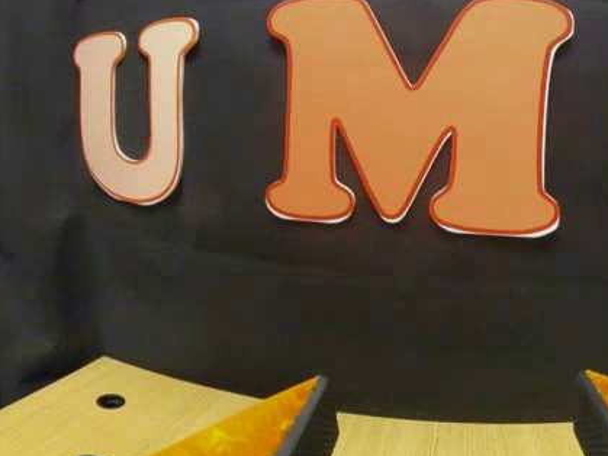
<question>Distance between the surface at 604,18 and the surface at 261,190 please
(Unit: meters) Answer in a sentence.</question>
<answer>In the real scene, the surface at 604,18 and the surface at 261,190 are separated by 0.51 m, point to point.</answer>
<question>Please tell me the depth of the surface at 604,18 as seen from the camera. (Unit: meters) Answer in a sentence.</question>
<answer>The camera is separated from the surface at 604,18 by 0.41 m.</answer>
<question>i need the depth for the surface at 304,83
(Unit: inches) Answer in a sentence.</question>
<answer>The camera is separated from the surface at 304,83 by 23 in.</answer>
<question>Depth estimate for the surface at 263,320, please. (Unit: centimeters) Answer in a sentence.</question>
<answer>The range from the camera to the surface at 263,320 is 72 cm.</answer>
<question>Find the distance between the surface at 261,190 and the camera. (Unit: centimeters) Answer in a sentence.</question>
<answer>The camera is separated from the surface at 261,190 by 66 cm.</answer>
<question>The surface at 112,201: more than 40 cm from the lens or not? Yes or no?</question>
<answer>yes</answer>
